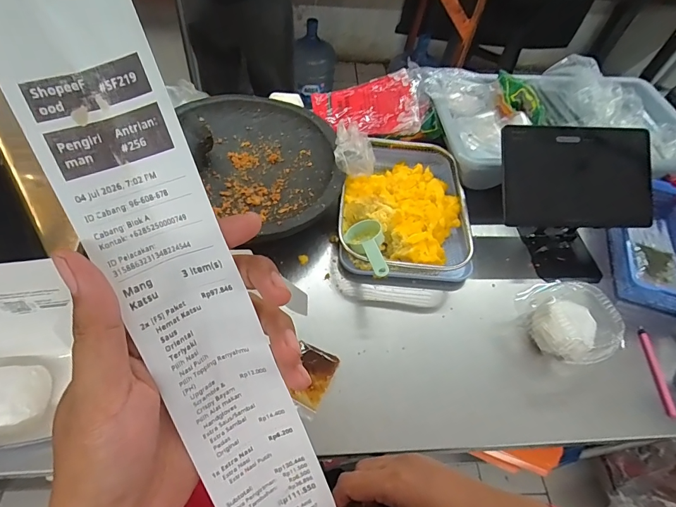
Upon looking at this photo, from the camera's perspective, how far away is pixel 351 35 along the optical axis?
2064 mm

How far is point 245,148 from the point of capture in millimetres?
699

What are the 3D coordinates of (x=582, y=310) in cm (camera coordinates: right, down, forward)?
(34.3, 8.1, 57.6)

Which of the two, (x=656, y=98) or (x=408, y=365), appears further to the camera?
(x=656, y=98)

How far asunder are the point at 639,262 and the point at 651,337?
0.437 feet

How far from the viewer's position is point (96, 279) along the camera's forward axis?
0.142 metres

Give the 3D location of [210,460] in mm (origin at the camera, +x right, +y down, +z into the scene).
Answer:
(-64, 102, 187)

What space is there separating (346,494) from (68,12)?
1.114ft

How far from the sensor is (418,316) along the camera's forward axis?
619 millimetres

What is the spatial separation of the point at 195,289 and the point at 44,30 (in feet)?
0.382

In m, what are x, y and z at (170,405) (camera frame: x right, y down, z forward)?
(-0.077, 0.069, 0.171)

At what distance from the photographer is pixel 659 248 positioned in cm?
71.5

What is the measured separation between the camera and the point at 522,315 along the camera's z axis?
23.56 inches

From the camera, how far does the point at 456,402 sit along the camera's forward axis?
1.830 ft

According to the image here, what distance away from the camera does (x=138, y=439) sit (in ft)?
0.485

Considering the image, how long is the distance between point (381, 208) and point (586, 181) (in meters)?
0.347

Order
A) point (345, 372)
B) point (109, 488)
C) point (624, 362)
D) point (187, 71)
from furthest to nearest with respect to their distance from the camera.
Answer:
point (187, 71) → point (624, 362) → point (345, 372) → point (109, 488)

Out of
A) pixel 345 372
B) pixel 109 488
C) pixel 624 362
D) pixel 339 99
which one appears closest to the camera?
pixel 109 488

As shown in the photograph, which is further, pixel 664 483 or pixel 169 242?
pixel 664 483

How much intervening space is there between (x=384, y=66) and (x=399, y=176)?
1803 millimetres

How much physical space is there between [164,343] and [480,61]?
236.4 centimetres

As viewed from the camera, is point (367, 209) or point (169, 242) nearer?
point (169, 242)

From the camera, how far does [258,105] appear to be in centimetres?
72.9
